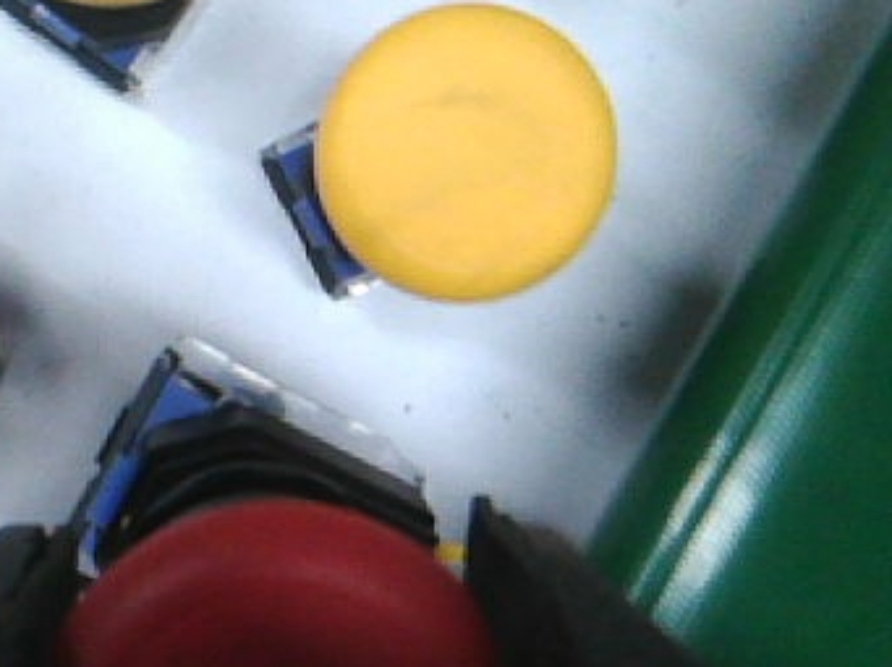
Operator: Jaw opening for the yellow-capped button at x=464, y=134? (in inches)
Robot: approx. 1.5 inches
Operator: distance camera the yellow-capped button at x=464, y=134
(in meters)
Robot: approx. 0.161 meters
